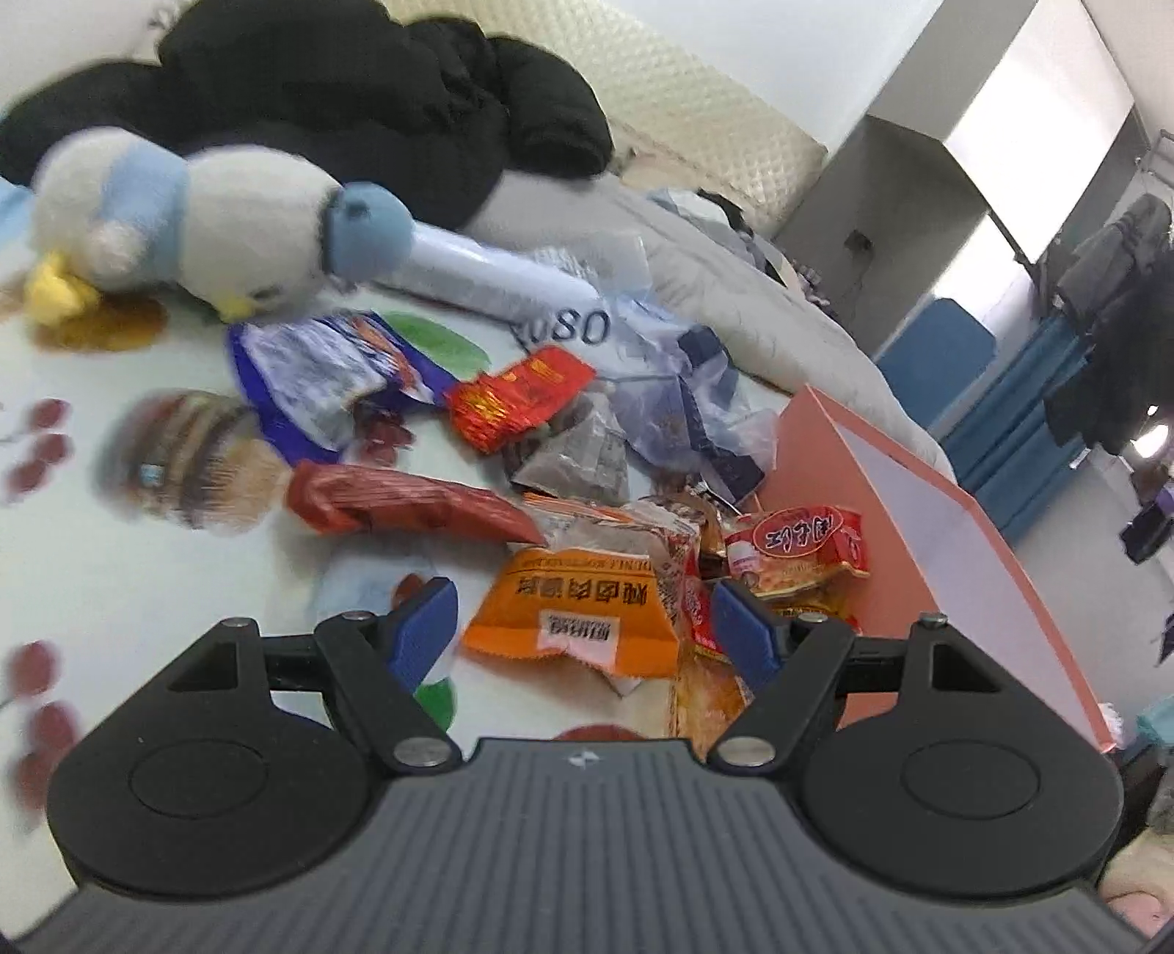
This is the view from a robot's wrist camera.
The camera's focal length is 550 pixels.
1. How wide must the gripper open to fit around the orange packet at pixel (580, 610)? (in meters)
Roughly 0.050 meters.
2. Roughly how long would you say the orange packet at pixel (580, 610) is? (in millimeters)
Roughly 86 millimeters.
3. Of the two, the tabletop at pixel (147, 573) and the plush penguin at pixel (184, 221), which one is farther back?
The plush penguin.
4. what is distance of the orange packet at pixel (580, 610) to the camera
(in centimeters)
Roughly 23.9 centimeters.
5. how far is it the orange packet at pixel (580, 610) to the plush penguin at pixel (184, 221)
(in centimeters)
Roughly 29.8 centimeters.
